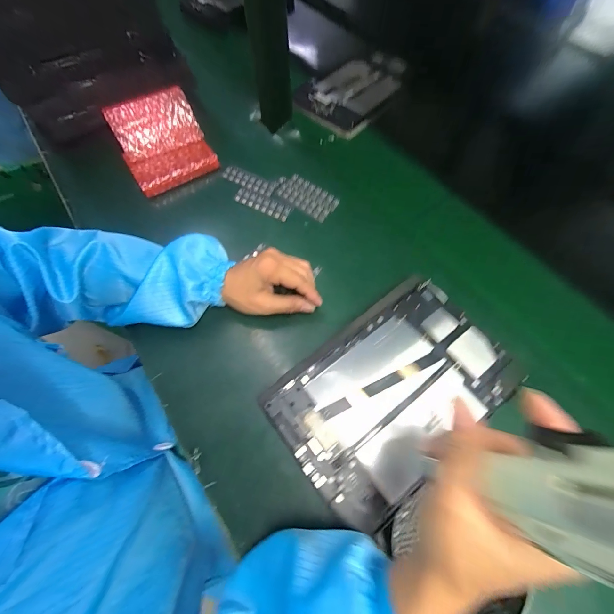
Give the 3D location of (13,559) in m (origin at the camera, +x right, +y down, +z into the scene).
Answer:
(-0.160, 0.137, 0.162)

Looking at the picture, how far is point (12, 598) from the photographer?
164 mm

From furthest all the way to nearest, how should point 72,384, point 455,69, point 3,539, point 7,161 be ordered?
1. point 455,69
2. point 7,161
3. point 72,384
4. point 3,539

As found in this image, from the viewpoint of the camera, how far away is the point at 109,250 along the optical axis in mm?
332

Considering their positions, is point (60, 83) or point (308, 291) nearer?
point (308, 291)

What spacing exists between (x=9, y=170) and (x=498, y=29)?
4.653 feet

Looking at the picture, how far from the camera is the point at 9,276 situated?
0.941ft

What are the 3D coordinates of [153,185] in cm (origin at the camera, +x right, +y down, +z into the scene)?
(-23.3, -18.4, 45.2)

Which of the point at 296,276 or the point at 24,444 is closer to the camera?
the point at 24,444

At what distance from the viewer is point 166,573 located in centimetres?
26.4

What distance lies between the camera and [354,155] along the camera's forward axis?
1.644 ft

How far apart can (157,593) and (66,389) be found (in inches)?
7.59

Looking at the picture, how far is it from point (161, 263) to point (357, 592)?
0.329 meters

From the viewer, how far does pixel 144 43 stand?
44.3 centimetres

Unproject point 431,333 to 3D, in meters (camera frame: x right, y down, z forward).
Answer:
(0.139, 0.029, 0.331)

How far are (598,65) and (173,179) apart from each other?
3.295ft

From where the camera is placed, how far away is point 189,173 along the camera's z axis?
0.467 metres

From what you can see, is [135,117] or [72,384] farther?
[135,117]

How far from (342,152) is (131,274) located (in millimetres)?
389

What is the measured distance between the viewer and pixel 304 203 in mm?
454

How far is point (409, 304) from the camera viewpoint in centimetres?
34.9

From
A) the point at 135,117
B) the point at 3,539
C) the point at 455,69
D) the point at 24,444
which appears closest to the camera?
the point at 3,539

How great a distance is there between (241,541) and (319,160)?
0.535m
